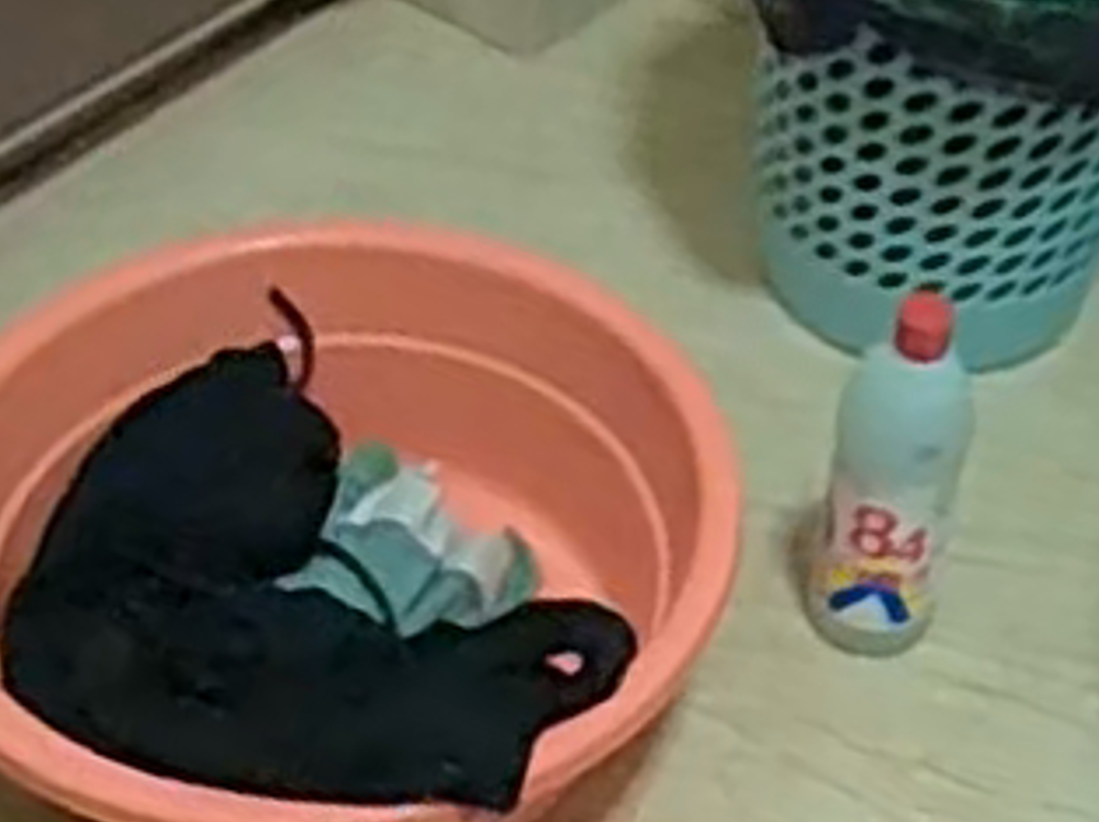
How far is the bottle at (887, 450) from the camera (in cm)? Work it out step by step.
Opposite edges: (934, 289), (852, 654)
Actual span ≈ 17.0 cm
Span in the image = √((934 - 852)² + (654 - 289)²) = 374 px
Focal length ≈ 2140 px
Depth = focal length × actual span / span in the image = 2140 × 17.0 / 374 = 97.3 cm
